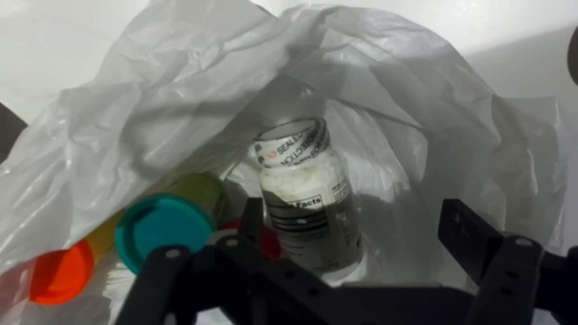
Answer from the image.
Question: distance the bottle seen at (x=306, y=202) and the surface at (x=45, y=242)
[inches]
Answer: 4.3 inches.

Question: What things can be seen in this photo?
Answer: A white plastic bag holding a white labelled bottle and containers with teal and orange lids, with black gripper parts in front.

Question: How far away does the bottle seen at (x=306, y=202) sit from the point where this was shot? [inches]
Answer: 6.4 inches.

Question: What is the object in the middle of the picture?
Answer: A small white labelled bottle

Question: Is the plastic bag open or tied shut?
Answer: Open

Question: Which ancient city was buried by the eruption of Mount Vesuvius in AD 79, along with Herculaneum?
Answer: Pompeii

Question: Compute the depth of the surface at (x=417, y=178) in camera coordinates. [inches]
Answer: 7.7 inches.

